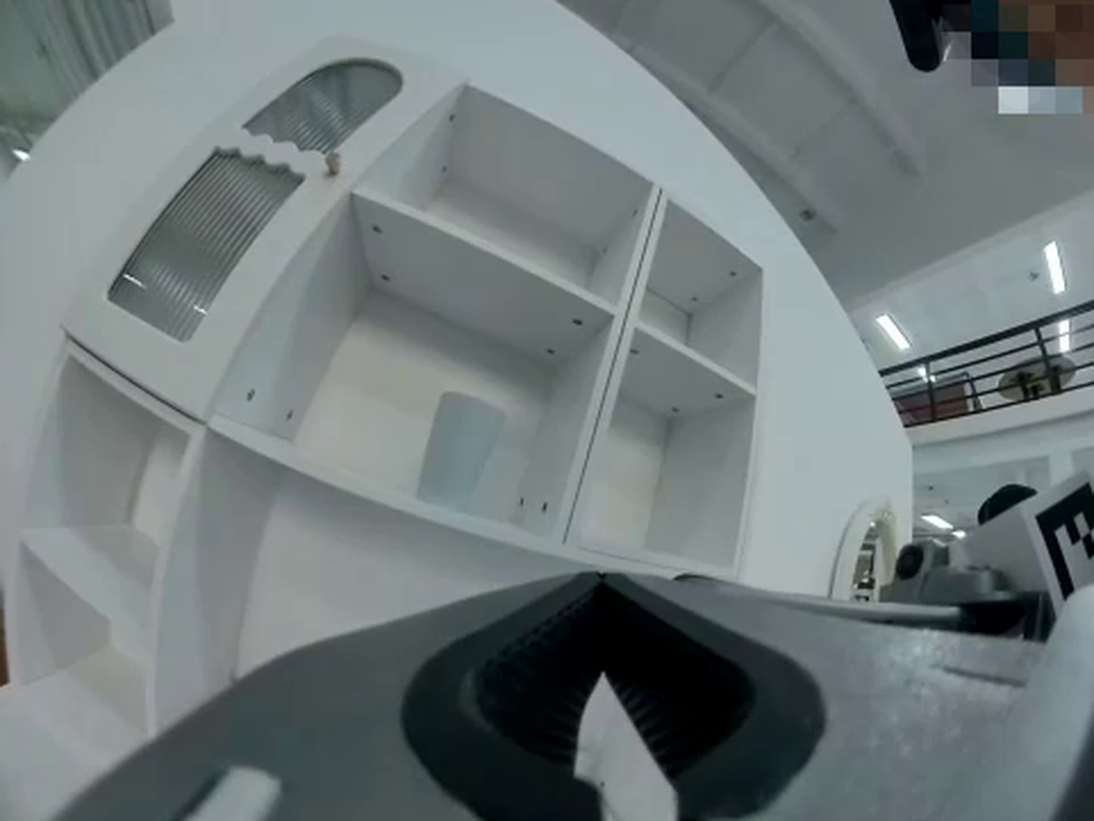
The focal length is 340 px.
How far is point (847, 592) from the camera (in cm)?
92.5
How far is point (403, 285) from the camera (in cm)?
51.3
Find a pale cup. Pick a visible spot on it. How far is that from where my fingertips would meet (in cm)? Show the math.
Where the fingertips would meet: pixel (618, 559), depth ≈ 11.0 cm
Pale cup: pixel (462, 451), depth ≈ 35.6 cm
Ahead = object depth - fingertip depth = 35.6 - 11.0 = 24.6 cm
Right of the fingertips ≈ -15.1 cm
Down from the fingertips ≈ 0.1 cm
Total distance = √(ahead² + right² + down²) = √(24.6² + (-15.1)² + 0.1²) = 28.9 cm
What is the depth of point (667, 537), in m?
0.611
